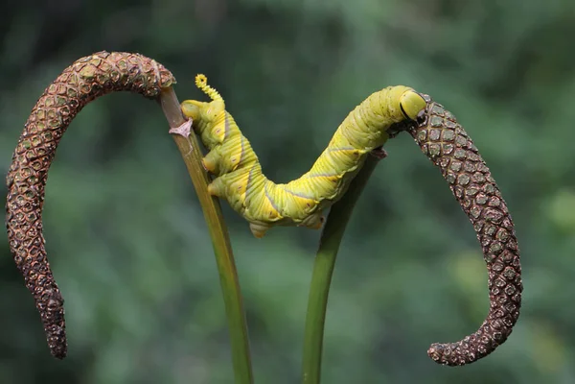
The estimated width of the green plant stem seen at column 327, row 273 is 0.6 centimetres.
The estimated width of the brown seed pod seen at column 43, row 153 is 1.0 centimetres.
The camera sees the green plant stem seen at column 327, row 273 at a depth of 36.0 centimetres.
